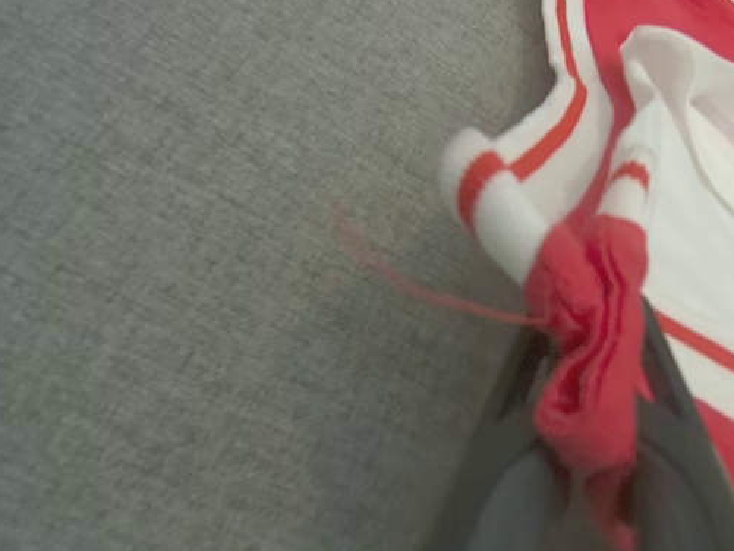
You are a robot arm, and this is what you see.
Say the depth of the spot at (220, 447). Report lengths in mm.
115 mm
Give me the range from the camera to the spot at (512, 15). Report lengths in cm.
19.2 cm
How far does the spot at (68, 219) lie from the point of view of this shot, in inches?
4.9 in
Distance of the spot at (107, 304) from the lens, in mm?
120 mm
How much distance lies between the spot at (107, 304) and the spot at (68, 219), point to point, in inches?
0.6 in
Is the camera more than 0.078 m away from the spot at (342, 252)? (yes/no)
Yes
